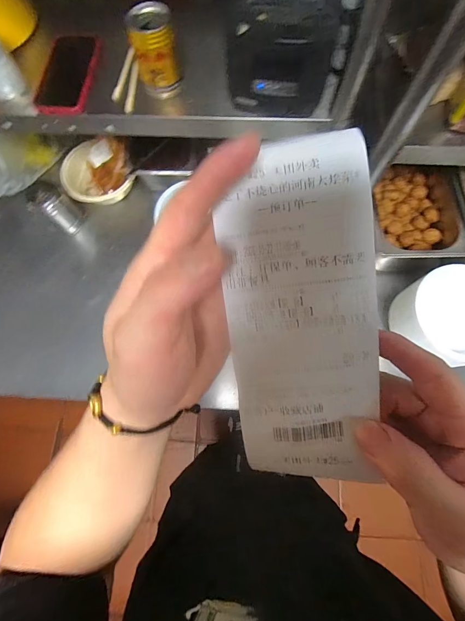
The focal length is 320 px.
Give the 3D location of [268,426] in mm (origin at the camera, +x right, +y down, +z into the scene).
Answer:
(20, 64, 178)

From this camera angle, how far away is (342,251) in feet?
0.499

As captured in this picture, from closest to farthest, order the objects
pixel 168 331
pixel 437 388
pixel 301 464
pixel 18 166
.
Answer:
pixel 168 331
pixel 437 388
pixel 301 464
pixel 18 166

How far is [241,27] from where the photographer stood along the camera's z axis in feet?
1.207

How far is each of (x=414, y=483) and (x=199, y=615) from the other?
17.9cm

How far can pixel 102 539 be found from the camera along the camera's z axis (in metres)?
0.236

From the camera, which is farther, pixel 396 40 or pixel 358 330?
pixel 396 40

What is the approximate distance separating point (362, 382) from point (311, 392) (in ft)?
0.090

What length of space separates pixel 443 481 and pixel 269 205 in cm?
15.6

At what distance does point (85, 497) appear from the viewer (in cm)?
23.0

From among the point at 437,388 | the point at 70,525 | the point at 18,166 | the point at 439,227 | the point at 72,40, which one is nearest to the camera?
the point at 437,388

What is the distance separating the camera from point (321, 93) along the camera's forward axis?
0.447 m

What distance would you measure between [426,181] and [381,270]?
8.19 inches

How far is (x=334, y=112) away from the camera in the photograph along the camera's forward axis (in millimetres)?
468

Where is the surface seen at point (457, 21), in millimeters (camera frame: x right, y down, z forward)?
(242, -309, 324)

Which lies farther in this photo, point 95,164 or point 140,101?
point 95,164

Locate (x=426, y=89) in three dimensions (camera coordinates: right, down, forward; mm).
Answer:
(249, -283, 390)

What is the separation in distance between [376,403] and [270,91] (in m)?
0.455

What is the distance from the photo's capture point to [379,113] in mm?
576

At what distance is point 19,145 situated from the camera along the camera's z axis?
2.390 ft

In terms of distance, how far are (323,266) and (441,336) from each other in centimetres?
47.4

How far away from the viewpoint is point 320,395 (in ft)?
0.559
